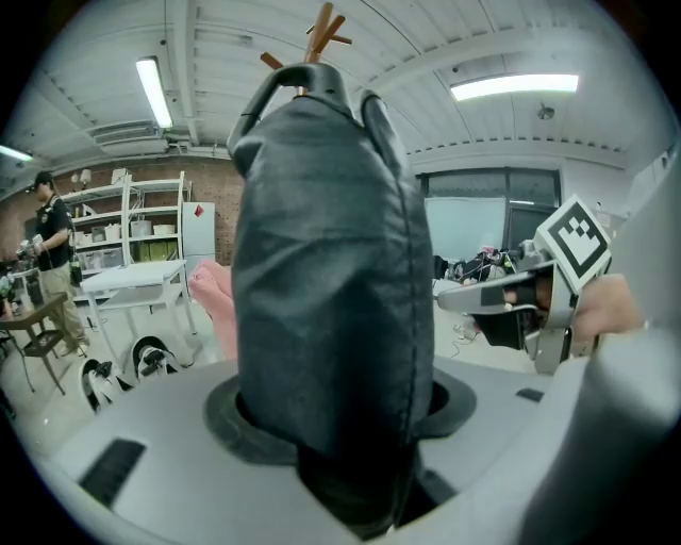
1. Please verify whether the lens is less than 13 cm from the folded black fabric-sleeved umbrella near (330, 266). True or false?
True.
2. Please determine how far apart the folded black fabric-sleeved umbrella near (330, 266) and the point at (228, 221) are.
3483 mm.
